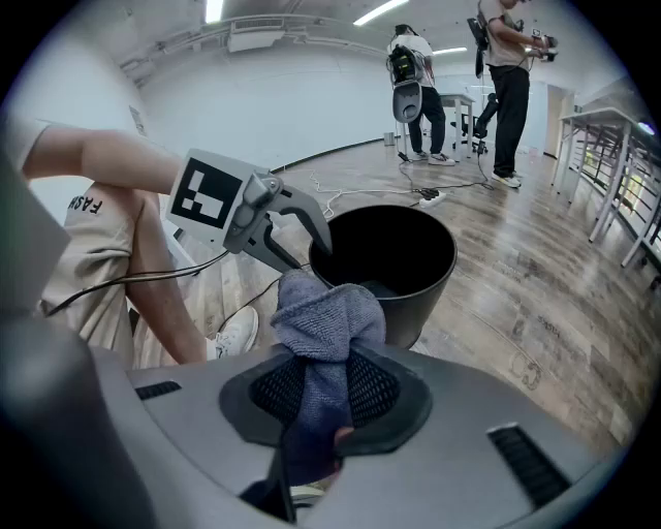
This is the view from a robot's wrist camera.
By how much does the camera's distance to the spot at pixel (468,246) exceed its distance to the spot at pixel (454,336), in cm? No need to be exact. 18 centimeters.
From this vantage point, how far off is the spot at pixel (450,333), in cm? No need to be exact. 30 centimeters.
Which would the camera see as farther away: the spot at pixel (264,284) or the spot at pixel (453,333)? The spot at pixel (264,284).
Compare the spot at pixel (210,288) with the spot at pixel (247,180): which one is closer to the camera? The spot at pixel (247,180).
